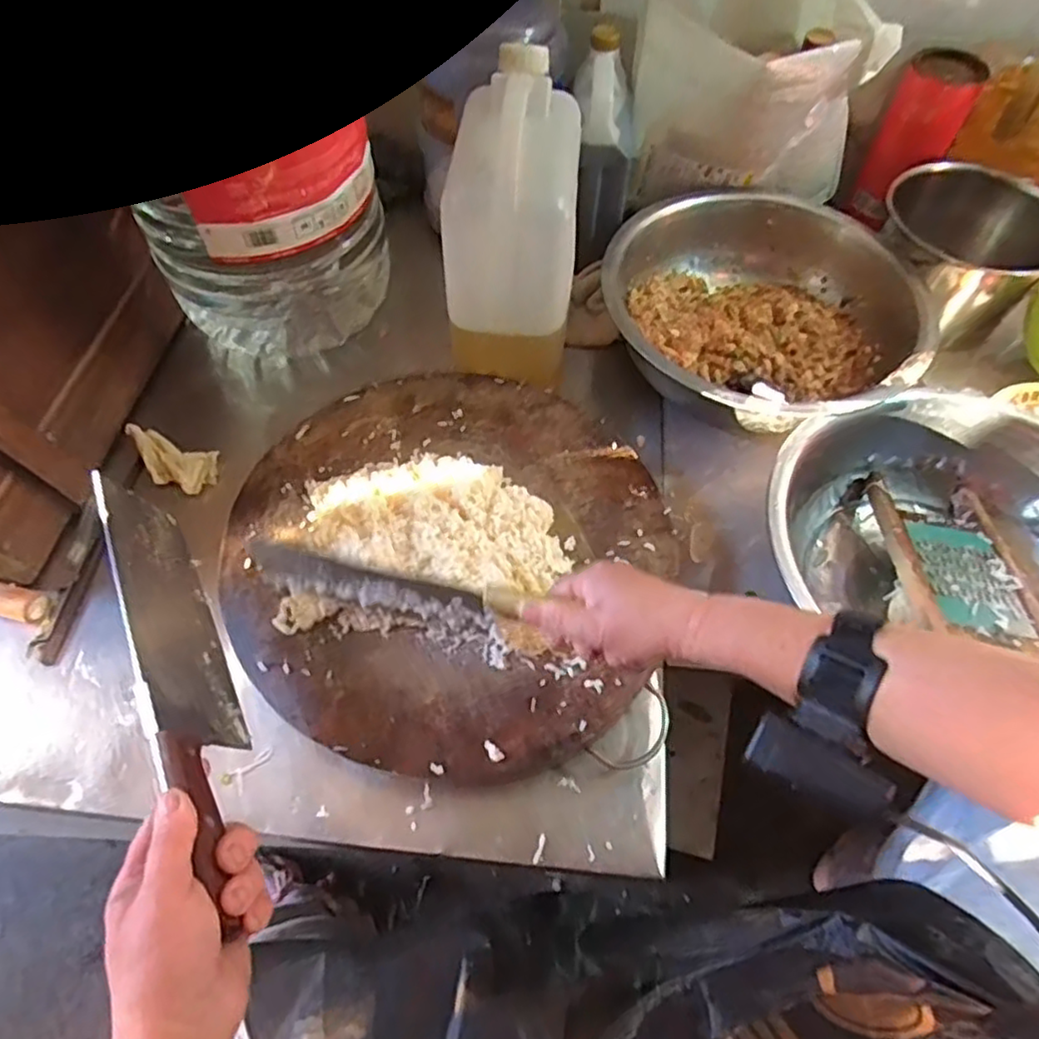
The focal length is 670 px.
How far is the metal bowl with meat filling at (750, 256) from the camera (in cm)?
74.3
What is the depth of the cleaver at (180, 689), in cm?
44.2
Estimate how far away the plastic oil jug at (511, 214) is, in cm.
64.9
